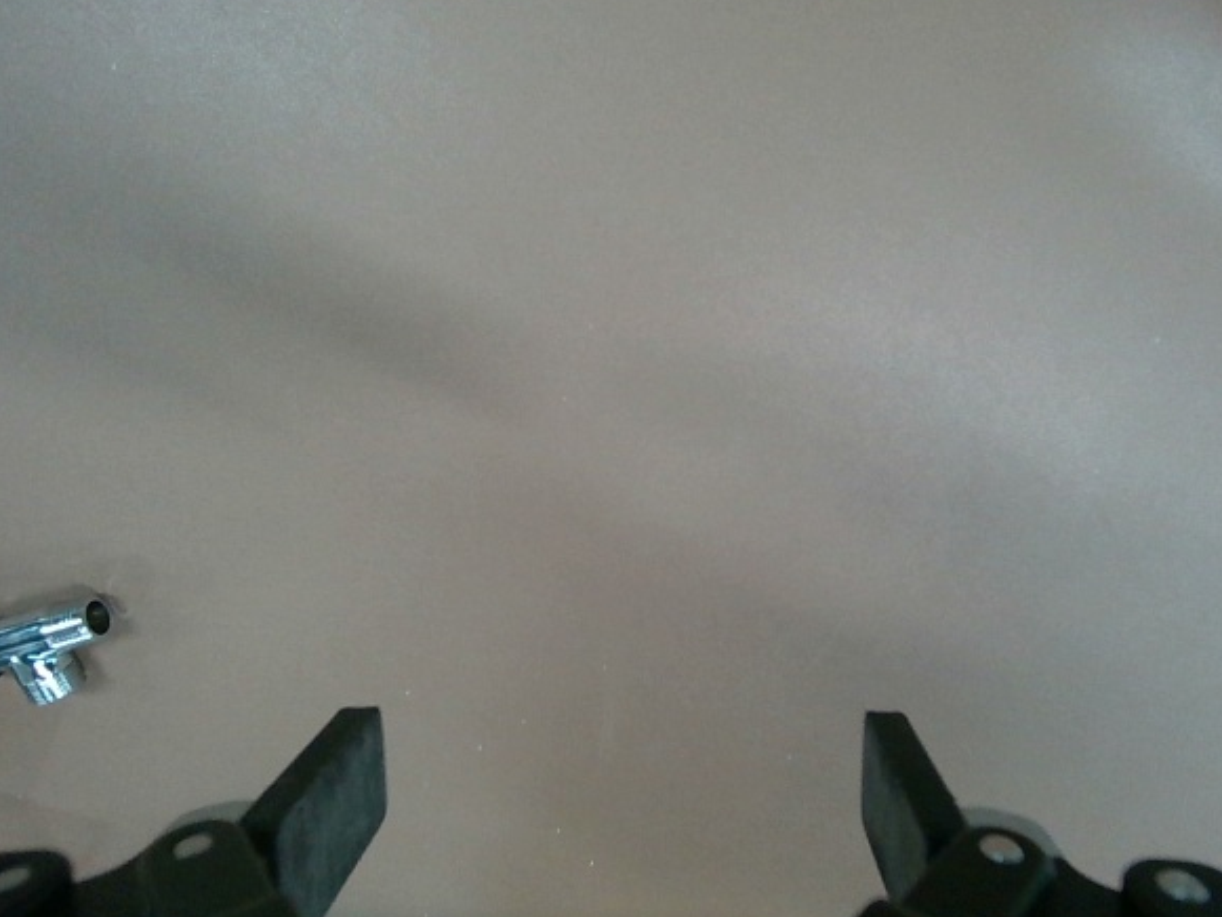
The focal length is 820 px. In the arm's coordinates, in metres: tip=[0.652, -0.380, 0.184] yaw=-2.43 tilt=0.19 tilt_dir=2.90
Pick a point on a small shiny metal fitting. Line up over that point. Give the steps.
Small shiny metal fitting: at (47, 646)
Going straight down, the gripper lands at: (597, 488)
Offset right in the image ≈ -0.220 m
Offset up in the image ≈ -0.049 m
Image right, in the arm's axes = (cos(yaw), sin(yaw)) = (cos(-2.43), sin(-2.43)) = (-0.757, -0.653)
Image up, in the arm's axes = (-sin(yaw), cos(yaw)) = (0.653, -0.757)
Move = offset right · image right + offset up · image up = -0.220 · (-0.757, -0.653) + (-0.049) · (0.653, -0.757) = (0.135, 0.181) m
Goal = tip + move = (0.652, -0.380) + (0.135, 0.181) = (0.787, -0.199) m
Length of the move = √(0.135² + 0.181²) = 0.226 m
Lined up already (within 0.02 m)? 0.226 ≥ 0.02, so no
